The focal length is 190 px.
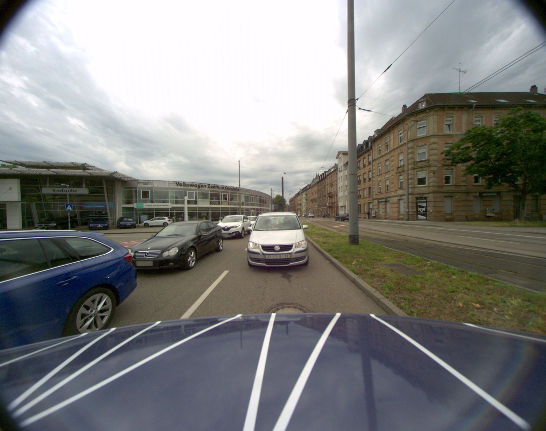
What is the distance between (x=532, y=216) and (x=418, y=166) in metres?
16.8

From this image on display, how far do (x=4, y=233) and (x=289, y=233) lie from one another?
3463cm

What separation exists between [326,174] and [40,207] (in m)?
70.2

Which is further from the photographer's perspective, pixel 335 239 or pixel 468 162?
pixel 468 162

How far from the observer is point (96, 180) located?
94.9 feet

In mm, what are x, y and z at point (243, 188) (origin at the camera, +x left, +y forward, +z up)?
(6627, 41302, 6366)

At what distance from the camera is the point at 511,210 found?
1021 inches

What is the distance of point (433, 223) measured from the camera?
912 inches

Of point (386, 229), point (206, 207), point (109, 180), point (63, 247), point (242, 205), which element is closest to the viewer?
point (63, 247)

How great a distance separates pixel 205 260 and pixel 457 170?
33.8m

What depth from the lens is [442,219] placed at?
2576cm

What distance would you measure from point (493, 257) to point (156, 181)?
36.1 metres

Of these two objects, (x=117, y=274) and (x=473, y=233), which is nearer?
(x=117, y=274)

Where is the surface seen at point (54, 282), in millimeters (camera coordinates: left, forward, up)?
(2502, 2181, -739)

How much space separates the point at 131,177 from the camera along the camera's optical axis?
27695 millimetres

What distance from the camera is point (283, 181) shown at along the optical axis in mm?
58030

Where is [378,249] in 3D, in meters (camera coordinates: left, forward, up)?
(-4.21, 7.74, -1.29)

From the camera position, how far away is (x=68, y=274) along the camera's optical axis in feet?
8.03

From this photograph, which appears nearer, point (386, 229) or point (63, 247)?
point (63, 247)

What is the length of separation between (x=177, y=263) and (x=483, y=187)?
37.7 meters

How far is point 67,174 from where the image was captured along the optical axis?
78.6 feet

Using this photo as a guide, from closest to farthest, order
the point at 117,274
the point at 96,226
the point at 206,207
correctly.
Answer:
the point at 117,274 < the point at 96,226 < the point at 206,207

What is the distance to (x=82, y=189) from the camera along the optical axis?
25.1 meters
